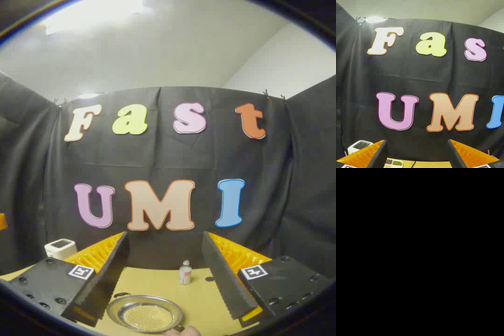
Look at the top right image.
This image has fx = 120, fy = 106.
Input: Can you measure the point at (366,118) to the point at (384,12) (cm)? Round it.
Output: Approximately 248 cm.
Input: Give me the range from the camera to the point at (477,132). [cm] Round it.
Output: 75 cm, roughly.
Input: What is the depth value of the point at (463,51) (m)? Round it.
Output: About 0.82 m.
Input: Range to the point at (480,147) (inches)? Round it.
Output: Maybe 29 in.
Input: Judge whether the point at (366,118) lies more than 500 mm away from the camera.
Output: Yes
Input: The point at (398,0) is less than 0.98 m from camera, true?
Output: No
